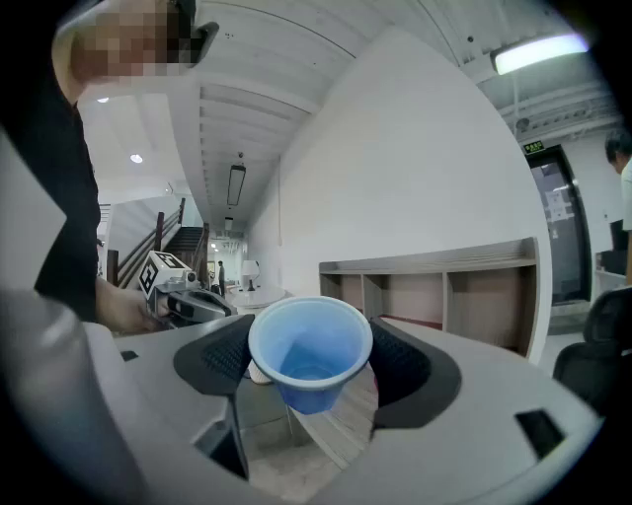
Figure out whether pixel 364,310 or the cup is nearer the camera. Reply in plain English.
The cup, I think.

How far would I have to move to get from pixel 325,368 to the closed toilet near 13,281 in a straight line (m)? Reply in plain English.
I can't spot any closed toilet.

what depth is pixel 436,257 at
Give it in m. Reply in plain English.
The depth is 0.439m.

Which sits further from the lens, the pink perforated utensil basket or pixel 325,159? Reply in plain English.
There isn't a pink perforated utensil basket in this view.

